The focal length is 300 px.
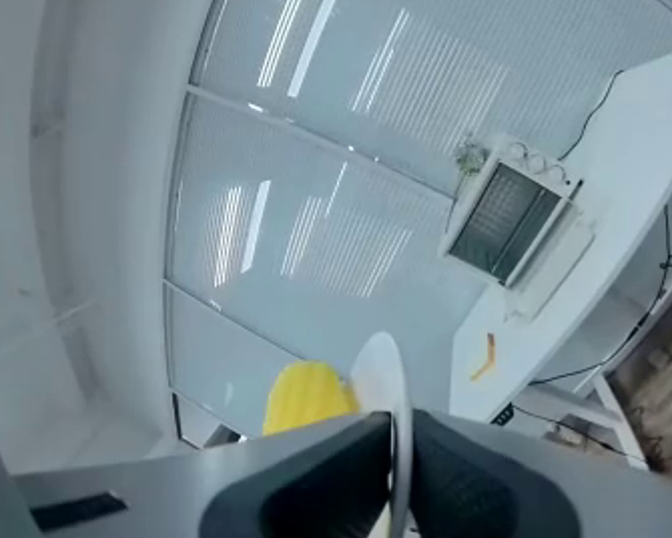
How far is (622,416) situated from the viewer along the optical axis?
0.84 meters

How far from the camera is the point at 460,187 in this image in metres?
1.00

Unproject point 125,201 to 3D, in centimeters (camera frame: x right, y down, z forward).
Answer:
(-131.4, -40.0, 172.4)

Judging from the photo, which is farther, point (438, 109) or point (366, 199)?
point (366, 199)

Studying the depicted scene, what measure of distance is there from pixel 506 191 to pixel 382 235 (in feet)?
1.85

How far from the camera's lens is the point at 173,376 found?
232.2 centimetres

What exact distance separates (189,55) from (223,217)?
0.81 meters

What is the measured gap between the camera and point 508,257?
0.84 meters

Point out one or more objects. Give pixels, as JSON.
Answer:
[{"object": "plate", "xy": [386, 394]}]

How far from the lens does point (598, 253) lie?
485 mm

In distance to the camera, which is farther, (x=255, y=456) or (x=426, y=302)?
(x=426, y=302)

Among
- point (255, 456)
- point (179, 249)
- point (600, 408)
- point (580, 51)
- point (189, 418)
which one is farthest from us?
point (189, 418)

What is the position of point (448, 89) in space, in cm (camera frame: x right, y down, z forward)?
(38.1, -64.6, 92.7)

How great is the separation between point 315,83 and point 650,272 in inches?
63.76

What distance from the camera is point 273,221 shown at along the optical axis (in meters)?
1.40

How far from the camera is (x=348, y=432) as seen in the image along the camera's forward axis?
0.277 feet

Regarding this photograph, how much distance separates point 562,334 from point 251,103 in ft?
4.56

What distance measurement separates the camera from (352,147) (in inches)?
44.80
